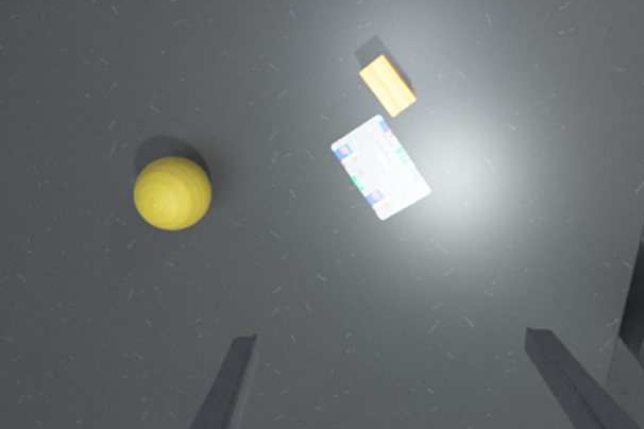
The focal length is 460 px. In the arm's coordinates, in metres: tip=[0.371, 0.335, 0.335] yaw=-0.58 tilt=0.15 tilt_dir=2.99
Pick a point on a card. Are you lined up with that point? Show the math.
Card: pixel (380, 167)
Spot straight below the gripper: (401, 118)
Gap right in the picture ≈ -0.018 m
Gap up in the picture ≈ -0.045 m
Picture right, in the arm's axes = (cos(yaw), sin(yaw)) = (cos(-0.58), sin(-0.58)) = (0.836, -0.548)
Picture up, in the arm's axes = (-sin(yaw), cos(yaw)) = (0.548, 0.836)
Move = gap right · picture right + gap up · picture up = -0.018 · (0.836, -0.548) + (-0.045) · (0.548, 0.836) = (-0.040, -0.028) m
New position = tip + move = (0.371, 0.335) + (-0.040, -0.028) = (0.331, 0.307) m
Length of the move = √((-0.040)² + (-0.028)²) = 0.049 m
Lined up (within 0.02 m)? 0.049 ≥ 0.02, so no
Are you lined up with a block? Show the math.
Block: pixel (388, 85)
Spot straight below the gripper: (401, 118)
Gap right in the picture ≈ -0.011 m
Gap up in the picture ≈ 0.033 m
Picture right, in the arm's axes = (cos(yaw), sin(yaw)) = (cos(-0.58), sin(-0.58)) = (0.836, -0.548)
Picture up, in the arm's axes = (-sin(yaw), cos(yaw)) = (0.548, 0.836)
Move = gap right · picture right + gap up · picture up = -0.011 · (0.836, -0.548) + 0.033 · (0.548, 0.836) = (0.009, 0.034) m
New position = tip + move = (0.371, 0.335) + (0.009, 0.034) = (0.380, 0.369) m
Length of the move = √(0.009² + 0.034²) = 0.035 m
Lined up (within 0.02 m)? 0.035 ≥ 0.02, so no
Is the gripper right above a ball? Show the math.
Ball: pixel (172, 192)
Spot straight below the gripper: (401, 118)
Gap right in the picture ≈ -0.191 m
Gap up in the picture ≈ -0.053 m
Picture right, in the arm's axes = (cos(yaw), sin(yaw)) = (cos(-0.58), sin(-0.58)) = (0.836, -0.548)
Picture up, in the arm's axes = (-sin(yaw), cos(yaw)) = (0.548, 0.836)
Move = gap right · picture right + gap up · picture up = -0.191 · (0.836, -0.548) + (-0.053) · (0.548, 0.836) = (-0.189, 0.060) m
New position = tip + move = (0.371, 0.335) + (-0.189, 0.060) = (0.182, 0.395) m
Length of the move = √((-0.189)² + 0.060²) = 0.198 m
Lined up (within 0.02 m)? 0.198 ≥ 0.02, so no
